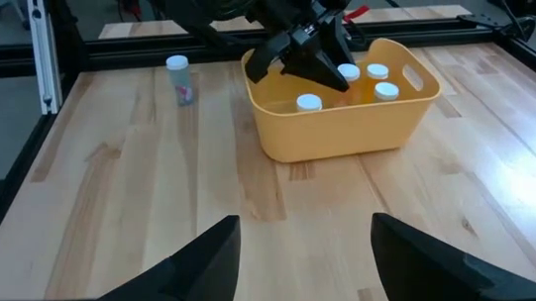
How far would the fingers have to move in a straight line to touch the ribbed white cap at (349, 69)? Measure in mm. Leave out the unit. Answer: 314
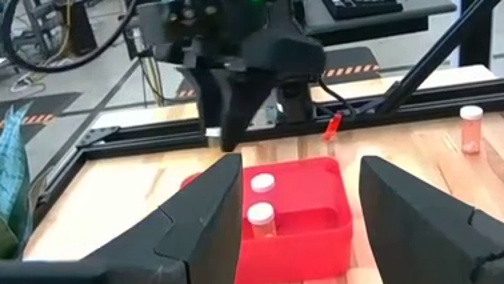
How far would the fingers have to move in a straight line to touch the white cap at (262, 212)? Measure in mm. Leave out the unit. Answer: 336
